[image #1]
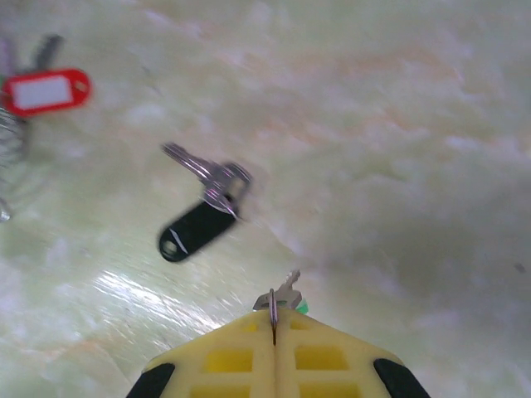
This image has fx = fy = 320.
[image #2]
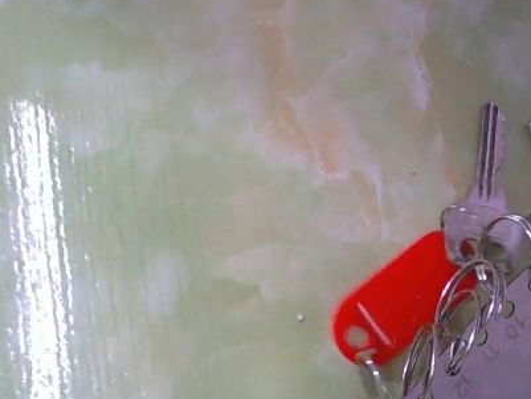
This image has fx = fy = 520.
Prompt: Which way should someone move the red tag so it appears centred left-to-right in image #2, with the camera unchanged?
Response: left

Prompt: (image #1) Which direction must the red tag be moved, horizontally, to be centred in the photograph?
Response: right

